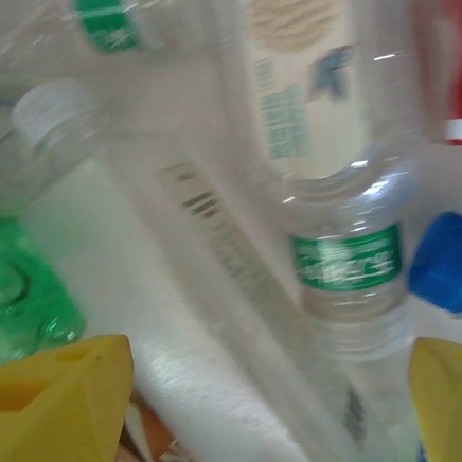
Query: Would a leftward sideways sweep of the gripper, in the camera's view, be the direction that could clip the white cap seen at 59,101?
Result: Yes
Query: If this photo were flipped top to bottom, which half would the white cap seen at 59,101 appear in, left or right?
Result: Left
